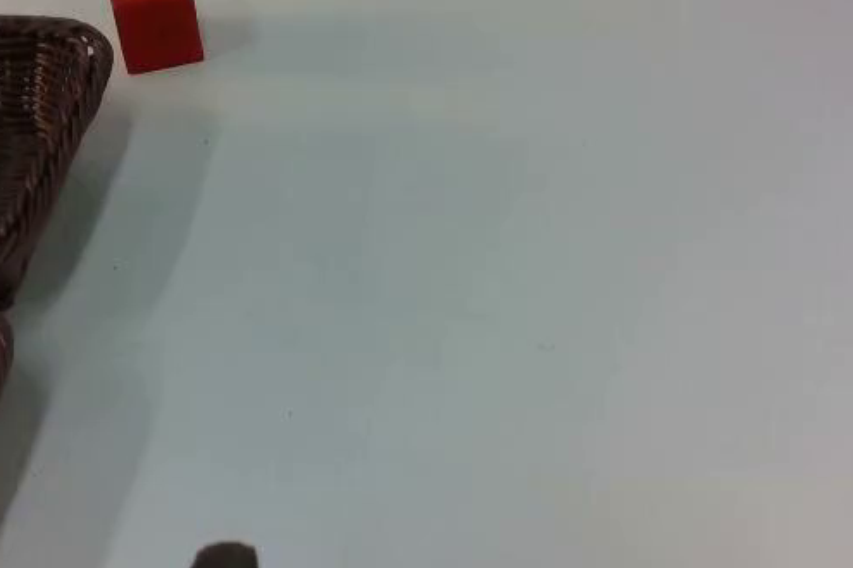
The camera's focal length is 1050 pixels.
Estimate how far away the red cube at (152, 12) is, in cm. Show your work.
Actual span ≈ 4.9 cm
Edges: (115, 20), (196, 4)
Span in the image = sqrt((196 - 115)^2 + (20 - 4)^2) = 83 px
Distance from the camera = focal length * actual span / span in the image = 1050 * 4.9 / 83 = 62.0 cm
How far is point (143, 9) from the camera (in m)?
0.62
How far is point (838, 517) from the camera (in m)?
0.43
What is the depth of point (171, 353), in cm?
50.6
